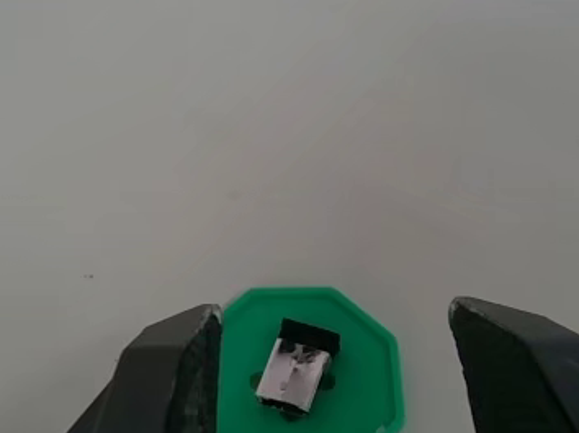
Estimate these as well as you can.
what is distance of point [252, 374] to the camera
About 13.6 cm
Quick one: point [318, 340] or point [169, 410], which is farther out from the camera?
Point [318, 340]
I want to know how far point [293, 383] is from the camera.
About 13.0 cm
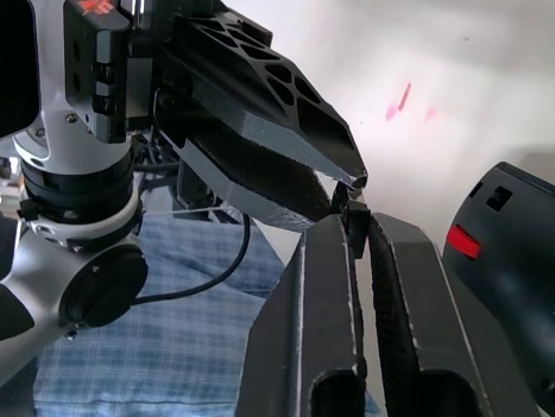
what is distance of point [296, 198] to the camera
About 11.9 cm
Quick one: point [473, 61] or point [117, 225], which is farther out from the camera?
Point [117, 225]
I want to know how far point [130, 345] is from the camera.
About 72.4 cm
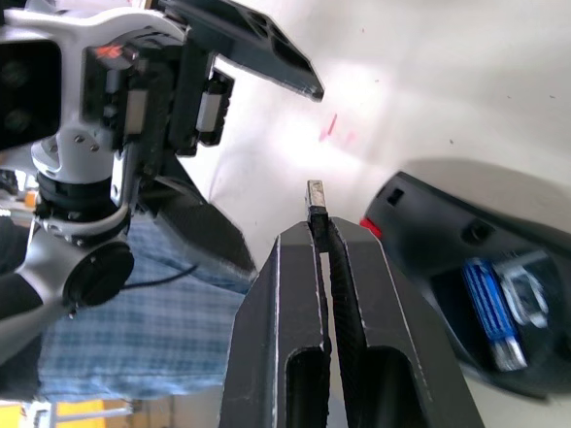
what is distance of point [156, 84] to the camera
About 15.1 cm
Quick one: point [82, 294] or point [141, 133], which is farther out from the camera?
Point [82, 294]
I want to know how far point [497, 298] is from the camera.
About 12.9 cm
